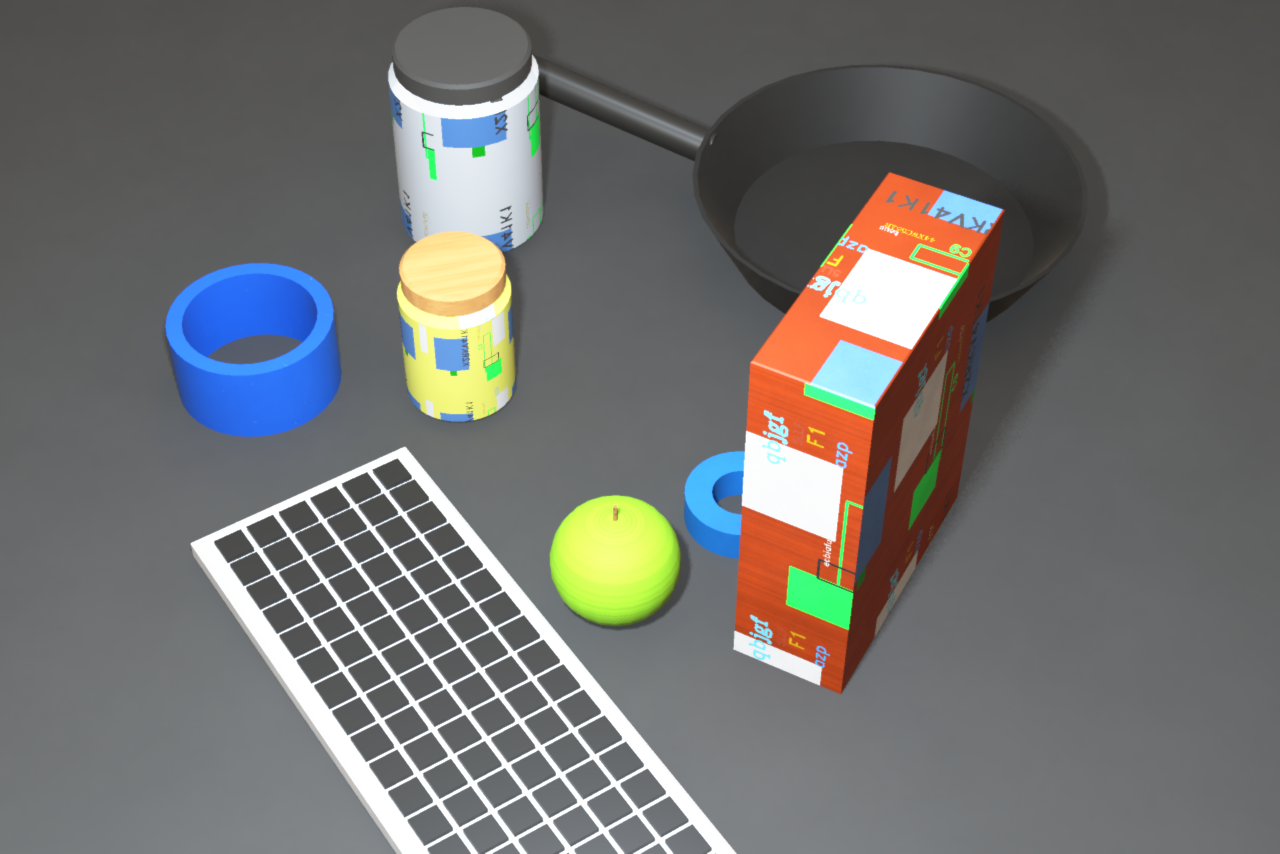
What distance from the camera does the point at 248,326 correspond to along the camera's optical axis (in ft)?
4.088

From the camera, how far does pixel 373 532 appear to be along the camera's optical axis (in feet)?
3.688

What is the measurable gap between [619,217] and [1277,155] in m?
0.434

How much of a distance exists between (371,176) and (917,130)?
355mm

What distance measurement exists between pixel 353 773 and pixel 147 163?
519 mm

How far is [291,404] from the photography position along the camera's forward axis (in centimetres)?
118.5

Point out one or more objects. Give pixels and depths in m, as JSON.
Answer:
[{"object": "pan", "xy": [839, 152], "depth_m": 1.371}, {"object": "jar", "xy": [456, 326], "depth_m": 1.143}]

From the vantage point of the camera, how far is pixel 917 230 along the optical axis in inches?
39.56

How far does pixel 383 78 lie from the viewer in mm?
1432

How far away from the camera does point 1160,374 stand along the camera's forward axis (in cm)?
123.3

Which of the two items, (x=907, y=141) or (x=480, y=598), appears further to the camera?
(x=907, y=141)

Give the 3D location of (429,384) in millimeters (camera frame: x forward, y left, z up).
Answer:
(1178, 117, 24)

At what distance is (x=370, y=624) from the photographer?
3.530 ft

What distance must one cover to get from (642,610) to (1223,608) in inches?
12.11

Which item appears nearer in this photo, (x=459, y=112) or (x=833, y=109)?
(x=459, y=112)

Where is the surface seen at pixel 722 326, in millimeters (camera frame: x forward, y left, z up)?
(1260, -49, 60)

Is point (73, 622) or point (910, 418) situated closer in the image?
point (910, 418)

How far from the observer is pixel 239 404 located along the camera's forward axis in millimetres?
1175
